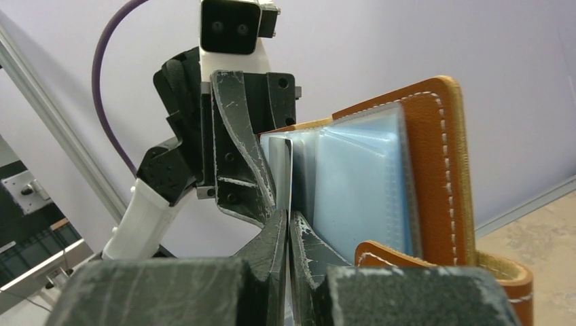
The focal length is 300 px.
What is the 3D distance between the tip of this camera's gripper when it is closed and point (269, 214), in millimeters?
18

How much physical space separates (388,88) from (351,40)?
0.131 m

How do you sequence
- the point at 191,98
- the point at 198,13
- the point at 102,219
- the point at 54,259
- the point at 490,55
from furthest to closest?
1. the point at 54,259
2. the point at 102,219
3. the point at 490,55
4. the point at 198,13
5. the point at 191,98

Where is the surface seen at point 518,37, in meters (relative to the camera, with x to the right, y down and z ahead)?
(0.494, -0.286, 0.639)

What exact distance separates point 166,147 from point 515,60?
747 mm

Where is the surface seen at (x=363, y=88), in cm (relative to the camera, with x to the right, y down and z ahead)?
(15.4, -17.2, 64.6)

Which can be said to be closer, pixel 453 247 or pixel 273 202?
pixel 453 247

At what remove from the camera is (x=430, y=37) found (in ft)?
2.066

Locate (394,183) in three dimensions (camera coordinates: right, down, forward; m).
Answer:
(0.030, 0.005, 0.087)

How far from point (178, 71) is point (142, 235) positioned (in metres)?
0.232

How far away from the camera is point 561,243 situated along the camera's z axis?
21.23 inches

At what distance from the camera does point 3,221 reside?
34.44 inches

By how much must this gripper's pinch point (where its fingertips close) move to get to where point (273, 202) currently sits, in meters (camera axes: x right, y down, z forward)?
(-0.009, -0.007, 0.011)

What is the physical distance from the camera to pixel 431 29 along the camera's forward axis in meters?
0.626

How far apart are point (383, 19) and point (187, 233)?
642 mm

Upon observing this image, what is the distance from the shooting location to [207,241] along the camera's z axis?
2.283ft

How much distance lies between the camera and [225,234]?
0.694 m

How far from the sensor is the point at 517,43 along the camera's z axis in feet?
2.109

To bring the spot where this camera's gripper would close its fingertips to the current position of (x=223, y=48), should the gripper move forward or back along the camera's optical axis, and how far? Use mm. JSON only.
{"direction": "forward", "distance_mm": 73}

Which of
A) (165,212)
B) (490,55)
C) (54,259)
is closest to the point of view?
(165,212)

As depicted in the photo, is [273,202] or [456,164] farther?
[273,202]

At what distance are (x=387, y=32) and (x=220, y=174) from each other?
1.852ft

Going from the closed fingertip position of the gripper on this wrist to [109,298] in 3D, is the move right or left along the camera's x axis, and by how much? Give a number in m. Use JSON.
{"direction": "left", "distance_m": 0.017}

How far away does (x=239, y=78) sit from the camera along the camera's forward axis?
202 millimetres

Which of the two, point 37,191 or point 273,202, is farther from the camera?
point 37,191

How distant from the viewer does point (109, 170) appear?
2.158 feet

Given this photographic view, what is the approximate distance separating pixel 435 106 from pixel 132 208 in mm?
383
